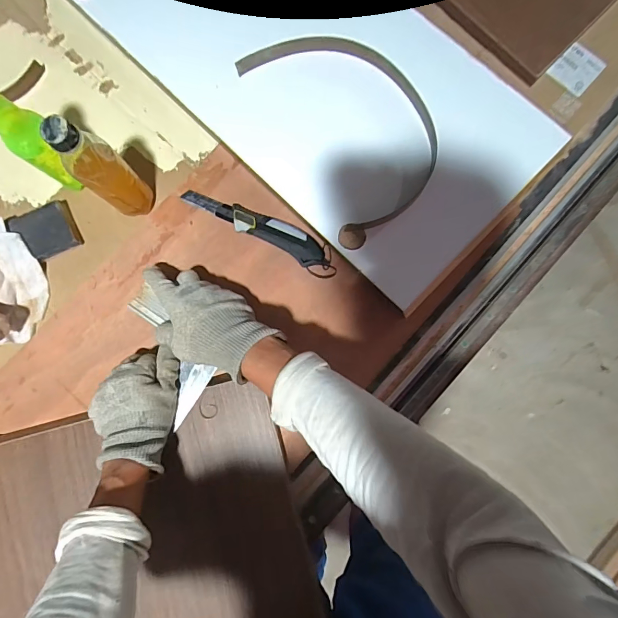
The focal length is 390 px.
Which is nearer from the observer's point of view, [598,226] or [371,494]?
[371,494]

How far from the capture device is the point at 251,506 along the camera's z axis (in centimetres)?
46.0

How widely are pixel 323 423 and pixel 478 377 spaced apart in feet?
3.153

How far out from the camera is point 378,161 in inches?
20.13

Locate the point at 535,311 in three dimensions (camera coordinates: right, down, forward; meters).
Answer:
(0.682, 0.007, 1.177)

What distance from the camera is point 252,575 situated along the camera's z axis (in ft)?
1.482

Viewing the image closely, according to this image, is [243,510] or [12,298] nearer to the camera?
[243,510]

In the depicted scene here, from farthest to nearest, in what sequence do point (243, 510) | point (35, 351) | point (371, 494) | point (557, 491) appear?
point (557, 491) > point (35, 351) > point (243, 510) > point (371, 494)

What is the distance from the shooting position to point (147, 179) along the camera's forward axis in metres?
0.551

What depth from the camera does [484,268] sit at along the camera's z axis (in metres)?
0.552

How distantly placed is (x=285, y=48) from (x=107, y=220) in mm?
331

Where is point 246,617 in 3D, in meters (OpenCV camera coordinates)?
(-0.073, 0.358, 0.452)

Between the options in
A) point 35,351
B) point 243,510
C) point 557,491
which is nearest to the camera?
point 243,510

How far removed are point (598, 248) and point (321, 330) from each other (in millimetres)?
1105

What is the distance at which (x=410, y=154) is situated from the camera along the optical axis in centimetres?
50.0

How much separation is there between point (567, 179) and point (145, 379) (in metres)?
0.636

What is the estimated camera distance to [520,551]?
23.2 cm

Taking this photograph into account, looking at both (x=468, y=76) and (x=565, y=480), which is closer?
(x=468, y=76)

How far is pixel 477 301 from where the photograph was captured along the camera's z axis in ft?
1.863

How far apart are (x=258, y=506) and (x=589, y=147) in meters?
0.667

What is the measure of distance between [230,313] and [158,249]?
17.3cm

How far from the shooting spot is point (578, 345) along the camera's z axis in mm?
1168

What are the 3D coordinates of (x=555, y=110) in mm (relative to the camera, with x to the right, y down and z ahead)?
(353, -285, 560)
